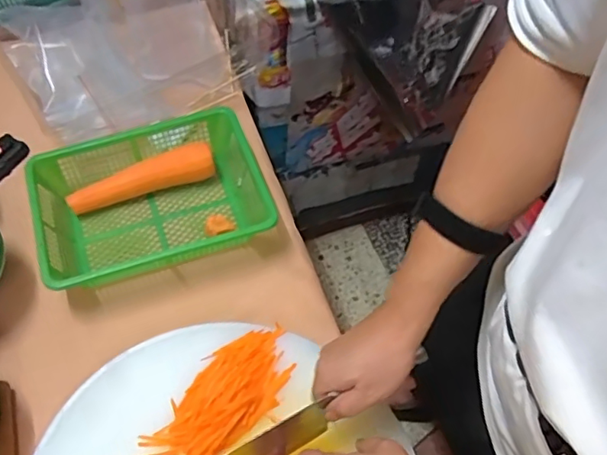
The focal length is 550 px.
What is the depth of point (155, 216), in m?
0.73
